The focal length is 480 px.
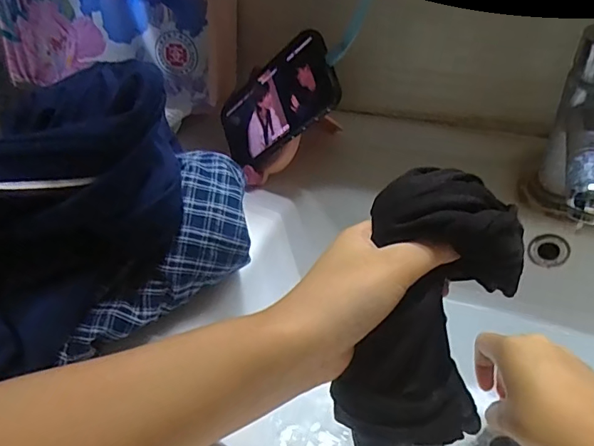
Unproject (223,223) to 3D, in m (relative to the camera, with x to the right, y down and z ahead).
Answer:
(-0.052, 0.000, 0.337)

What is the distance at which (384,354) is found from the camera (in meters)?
0.269

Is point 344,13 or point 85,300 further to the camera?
point 344,13

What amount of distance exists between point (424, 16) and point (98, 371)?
55.1 centimetres

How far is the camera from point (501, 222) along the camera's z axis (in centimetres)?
25.0

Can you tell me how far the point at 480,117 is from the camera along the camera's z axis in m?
0.522

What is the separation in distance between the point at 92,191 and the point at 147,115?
0.056 m

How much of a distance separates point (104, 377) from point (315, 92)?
0.905 feet

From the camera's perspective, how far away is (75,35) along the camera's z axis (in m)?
0.461

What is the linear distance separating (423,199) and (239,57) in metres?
0.360

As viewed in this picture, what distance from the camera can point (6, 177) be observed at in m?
0.259

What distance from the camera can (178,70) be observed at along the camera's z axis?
0.471m

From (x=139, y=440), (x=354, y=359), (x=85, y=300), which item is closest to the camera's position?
(x=139, y=440)

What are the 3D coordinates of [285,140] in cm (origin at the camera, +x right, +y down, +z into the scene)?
(-1.0, -7.7, 44.5)

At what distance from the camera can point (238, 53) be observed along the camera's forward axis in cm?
54.3

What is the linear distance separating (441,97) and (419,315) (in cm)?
34.2

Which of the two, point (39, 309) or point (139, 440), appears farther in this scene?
point (39, 309)

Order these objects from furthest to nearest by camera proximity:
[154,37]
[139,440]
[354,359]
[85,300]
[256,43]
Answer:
1. [256,43]
2. [154,37]
3. [85,300]
4. [354,359]
5. [139,440]

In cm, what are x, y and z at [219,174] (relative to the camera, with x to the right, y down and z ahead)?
(-5.8, -3.6, 35.6)

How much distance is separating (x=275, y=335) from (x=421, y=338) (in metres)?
0.084

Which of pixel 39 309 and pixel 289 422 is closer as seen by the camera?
pixel 39 309

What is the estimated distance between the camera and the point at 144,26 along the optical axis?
44.8cm

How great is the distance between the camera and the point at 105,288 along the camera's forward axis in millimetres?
322
